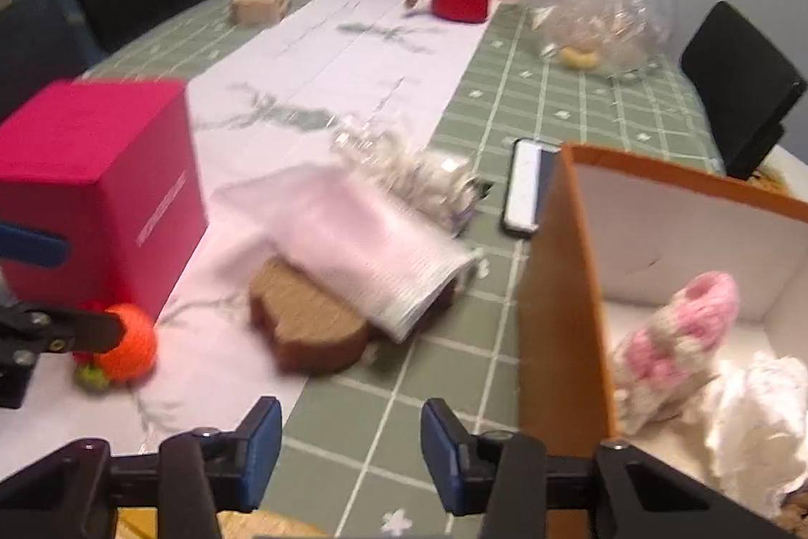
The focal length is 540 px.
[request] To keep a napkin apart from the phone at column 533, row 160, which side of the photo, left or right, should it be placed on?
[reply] Left.
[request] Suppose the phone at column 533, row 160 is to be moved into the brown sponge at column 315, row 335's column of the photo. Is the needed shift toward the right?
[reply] No.
